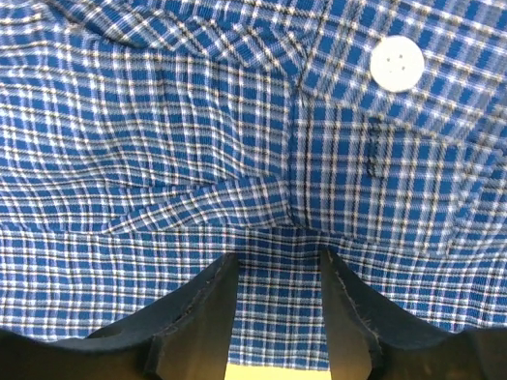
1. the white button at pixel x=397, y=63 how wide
Around 19 mm, I'd say.
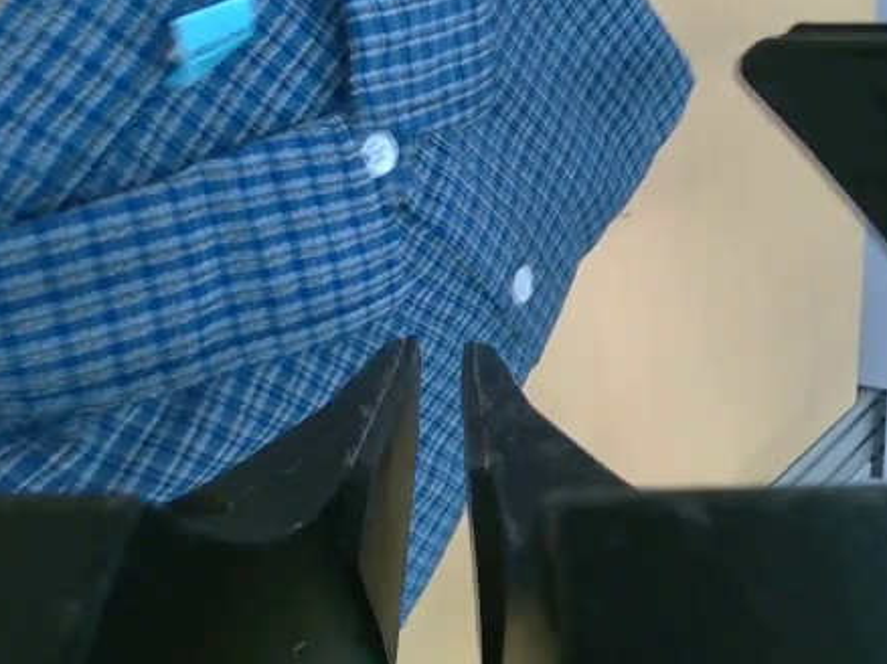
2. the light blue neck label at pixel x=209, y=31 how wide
Around 12 mm, I'd say.
